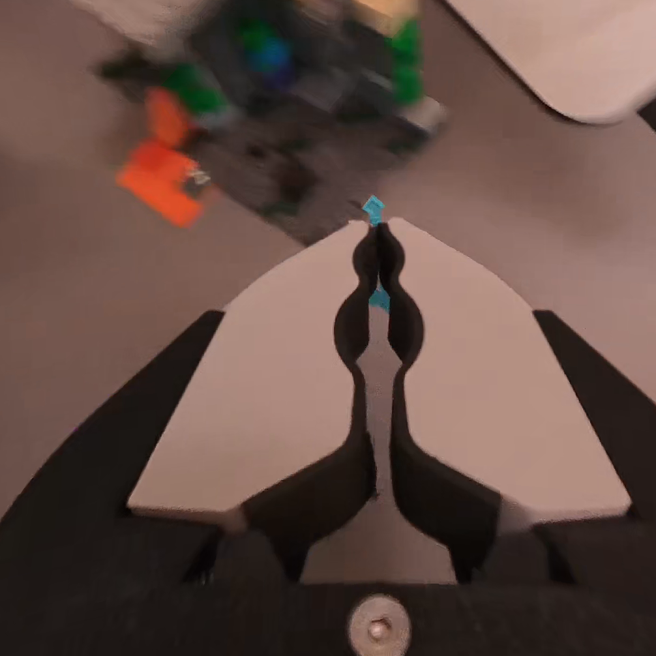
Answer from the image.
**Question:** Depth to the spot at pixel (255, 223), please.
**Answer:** 27.8 centimeters

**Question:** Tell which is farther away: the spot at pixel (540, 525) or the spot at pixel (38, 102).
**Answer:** the spot at pixel (38, 102)

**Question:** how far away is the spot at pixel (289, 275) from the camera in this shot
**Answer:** 10.6 centimeters

